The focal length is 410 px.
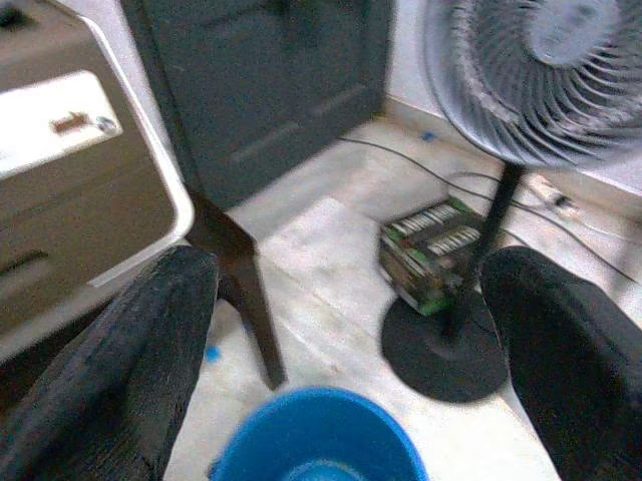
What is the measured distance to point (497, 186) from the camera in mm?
580

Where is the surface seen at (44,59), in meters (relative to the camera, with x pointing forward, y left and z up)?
(0.305, 0.206, 0.133)

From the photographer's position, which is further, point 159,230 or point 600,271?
point 600,271

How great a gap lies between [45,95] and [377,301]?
77.8 cm

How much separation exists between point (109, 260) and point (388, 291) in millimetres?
705

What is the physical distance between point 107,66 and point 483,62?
339 mm

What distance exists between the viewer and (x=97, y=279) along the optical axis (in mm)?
376

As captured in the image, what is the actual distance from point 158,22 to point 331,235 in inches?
24.42

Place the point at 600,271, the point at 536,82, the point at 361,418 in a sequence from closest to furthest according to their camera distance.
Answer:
1. the point at 536,82
2. the point at 361,418
3. the point at 600,271

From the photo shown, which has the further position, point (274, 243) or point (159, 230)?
point (274, 243)

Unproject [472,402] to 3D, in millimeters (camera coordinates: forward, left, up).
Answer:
(788, -295, -320)

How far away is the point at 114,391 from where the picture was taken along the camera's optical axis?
0.189 ft

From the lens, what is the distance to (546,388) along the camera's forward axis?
0.250ft

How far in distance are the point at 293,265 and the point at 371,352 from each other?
0.300 metres

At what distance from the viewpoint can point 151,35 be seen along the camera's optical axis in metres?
0.808

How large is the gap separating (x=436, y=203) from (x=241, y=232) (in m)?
0.582

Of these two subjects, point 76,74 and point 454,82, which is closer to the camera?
point 76,74

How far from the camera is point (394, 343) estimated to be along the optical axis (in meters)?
0.875

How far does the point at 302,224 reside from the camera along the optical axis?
1.132 metres

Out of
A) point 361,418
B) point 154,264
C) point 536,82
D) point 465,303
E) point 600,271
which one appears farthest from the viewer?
point 600,271

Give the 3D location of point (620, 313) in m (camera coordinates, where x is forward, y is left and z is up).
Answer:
(0.067, -0.049, -0.012)

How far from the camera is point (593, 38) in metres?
0.333

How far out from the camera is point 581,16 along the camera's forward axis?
33.0 cm
